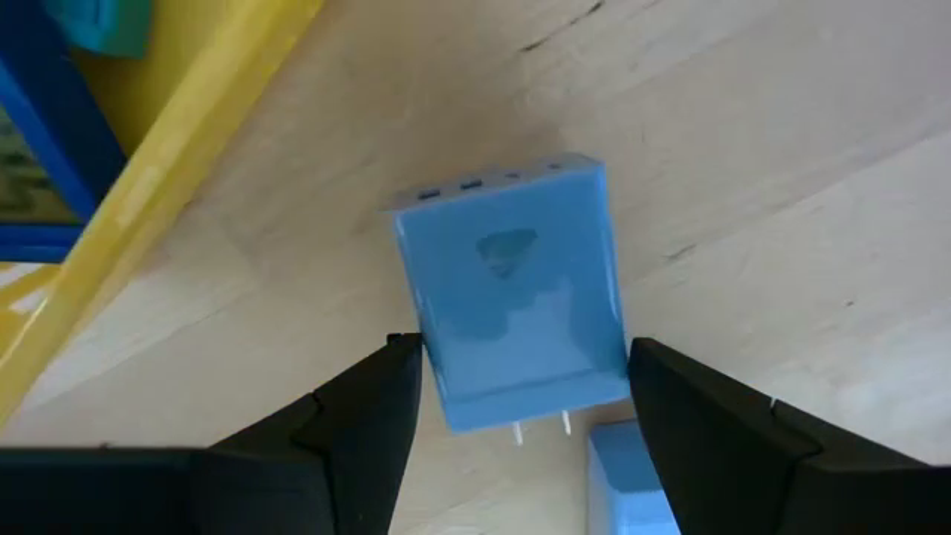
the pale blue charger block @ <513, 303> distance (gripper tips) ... 0.013 metres
